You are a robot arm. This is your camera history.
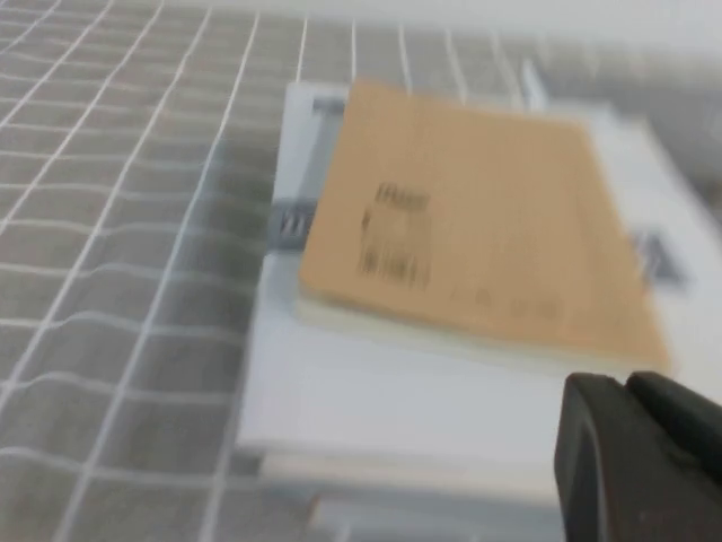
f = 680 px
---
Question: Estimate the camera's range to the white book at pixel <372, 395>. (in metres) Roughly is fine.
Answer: The white book at pixel <372, 395> sits about 0.23 metres away.

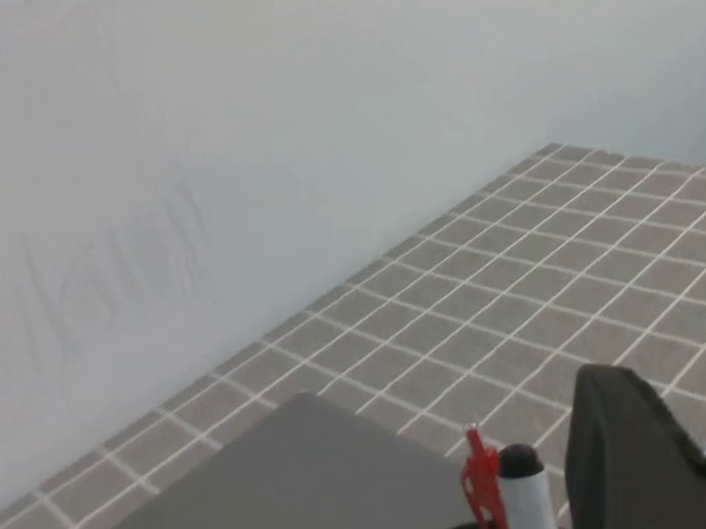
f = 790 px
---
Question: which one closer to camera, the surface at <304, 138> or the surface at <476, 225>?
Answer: The surface at <304, 138>, I think.

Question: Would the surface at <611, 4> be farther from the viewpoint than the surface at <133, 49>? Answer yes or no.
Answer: Yes.

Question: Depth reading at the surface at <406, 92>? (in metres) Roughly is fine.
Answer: Roughly 0.68 metres from the viewpoint.

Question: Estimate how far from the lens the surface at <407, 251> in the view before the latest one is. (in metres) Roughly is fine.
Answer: Approximately 0.28 metres.

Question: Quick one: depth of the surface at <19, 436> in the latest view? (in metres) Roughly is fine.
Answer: 0.52 metres, roughly.

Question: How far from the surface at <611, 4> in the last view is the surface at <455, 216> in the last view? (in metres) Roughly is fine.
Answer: It comes to 0.32 metres.

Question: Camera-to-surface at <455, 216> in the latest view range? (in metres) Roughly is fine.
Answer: It's roughly 0.74 metres from the lens.

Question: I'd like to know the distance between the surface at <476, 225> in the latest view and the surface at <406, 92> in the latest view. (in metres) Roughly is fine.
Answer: My estimate is 0.13 metres.

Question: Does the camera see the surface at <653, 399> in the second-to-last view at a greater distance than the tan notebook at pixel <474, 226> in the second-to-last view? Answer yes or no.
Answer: No.

